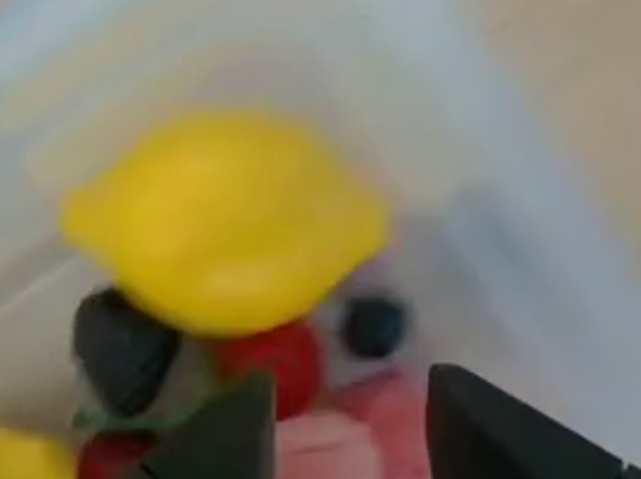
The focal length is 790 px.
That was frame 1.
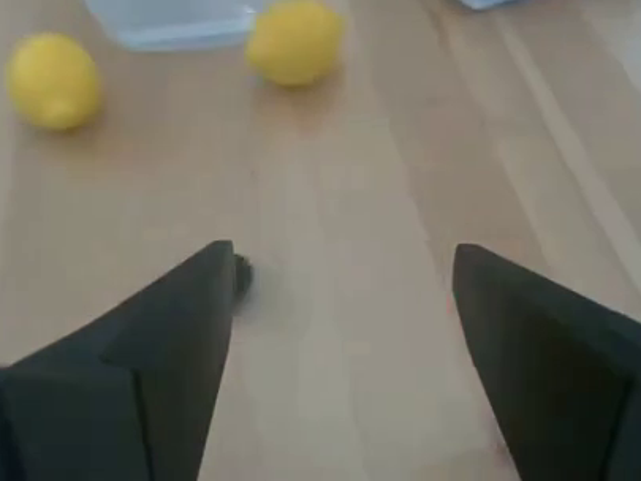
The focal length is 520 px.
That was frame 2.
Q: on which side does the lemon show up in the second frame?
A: Left.
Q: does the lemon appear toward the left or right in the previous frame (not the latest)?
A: Left.
